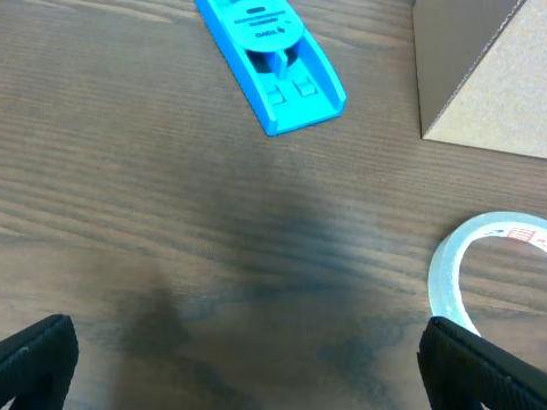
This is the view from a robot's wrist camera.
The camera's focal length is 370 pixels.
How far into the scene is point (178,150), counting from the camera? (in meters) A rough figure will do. That's 0.21m.
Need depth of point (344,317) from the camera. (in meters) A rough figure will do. Point (344,317) sits about 0.18m away.
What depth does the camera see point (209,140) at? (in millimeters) The camera is 219mm from point (209,140).
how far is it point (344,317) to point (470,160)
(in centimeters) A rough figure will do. About 13cm.
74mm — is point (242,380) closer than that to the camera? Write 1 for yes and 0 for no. 0
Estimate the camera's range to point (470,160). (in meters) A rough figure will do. Looks like 0.23m.
